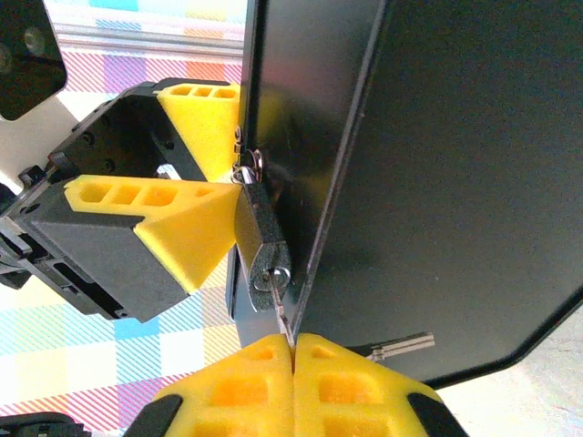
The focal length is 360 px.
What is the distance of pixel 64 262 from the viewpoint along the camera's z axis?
132 mm

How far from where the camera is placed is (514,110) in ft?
0.299

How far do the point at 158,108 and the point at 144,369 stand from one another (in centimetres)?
70.1

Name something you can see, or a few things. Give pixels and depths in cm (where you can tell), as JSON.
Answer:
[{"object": "key", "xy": [283, 320]}, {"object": "padlock", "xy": [259, 227], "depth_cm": 11.2}]

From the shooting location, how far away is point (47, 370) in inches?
27.03

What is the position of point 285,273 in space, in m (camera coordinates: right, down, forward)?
(-0.001, 0.017, 0.116)

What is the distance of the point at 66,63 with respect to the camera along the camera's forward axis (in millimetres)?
749

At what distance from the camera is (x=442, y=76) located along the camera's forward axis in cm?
7.8

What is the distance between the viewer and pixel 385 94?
0.077m

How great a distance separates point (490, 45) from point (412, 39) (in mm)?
20

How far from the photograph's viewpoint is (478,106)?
8.7 cm

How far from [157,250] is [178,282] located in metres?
0.016

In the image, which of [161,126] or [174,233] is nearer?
[174,233]

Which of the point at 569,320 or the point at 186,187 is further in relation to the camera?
the point at 569,320

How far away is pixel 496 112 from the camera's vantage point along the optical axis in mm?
90

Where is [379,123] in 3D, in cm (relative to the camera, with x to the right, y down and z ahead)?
(2.1, -2.2, 8.2)

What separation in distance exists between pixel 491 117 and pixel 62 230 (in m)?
0.128

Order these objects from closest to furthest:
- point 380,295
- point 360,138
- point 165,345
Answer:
point 360,138 < point 380,295 < point 165,345
